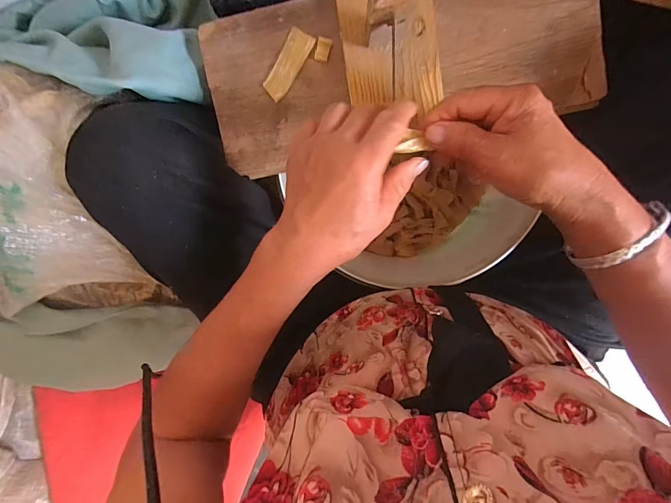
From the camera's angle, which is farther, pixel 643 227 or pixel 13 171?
pixel 13 171

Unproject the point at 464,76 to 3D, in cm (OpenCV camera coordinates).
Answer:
(13.1, -17.7, 36.0)

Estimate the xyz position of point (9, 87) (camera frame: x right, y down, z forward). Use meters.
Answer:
(-0.301, -0.152, 0.329)

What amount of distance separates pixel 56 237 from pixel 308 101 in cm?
28.5

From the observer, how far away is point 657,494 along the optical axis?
149 mm

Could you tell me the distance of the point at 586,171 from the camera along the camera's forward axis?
0.759 ft

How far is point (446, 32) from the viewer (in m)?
0.356

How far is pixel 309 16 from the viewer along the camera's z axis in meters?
0.364

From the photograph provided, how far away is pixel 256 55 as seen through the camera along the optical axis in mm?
377

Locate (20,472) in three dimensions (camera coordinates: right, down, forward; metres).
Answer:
(-0.578, 0.405, 0.653)

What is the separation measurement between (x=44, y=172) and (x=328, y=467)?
13.72 inches

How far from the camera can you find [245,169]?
388mm

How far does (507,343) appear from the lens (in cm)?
29.4

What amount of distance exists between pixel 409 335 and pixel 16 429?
787 mm

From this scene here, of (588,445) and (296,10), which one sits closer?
(588,445)

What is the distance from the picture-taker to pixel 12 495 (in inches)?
24.01

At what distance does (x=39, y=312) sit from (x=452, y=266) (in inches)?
18.38

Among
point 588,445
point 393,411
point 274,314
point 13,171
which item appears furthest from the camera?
point 13,171

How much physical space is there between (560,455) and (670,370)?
14.3 centimetres

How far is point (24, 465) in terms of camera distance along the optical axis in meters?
0.663

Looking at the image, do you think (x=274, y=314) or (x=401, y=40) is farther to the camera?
(x=401, y=40)

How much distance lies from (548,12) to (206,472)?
51.6 cm

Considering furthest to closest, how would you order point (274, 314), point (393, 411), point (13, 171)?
point (13, 171) → point (274, 314) → point (393, 411)
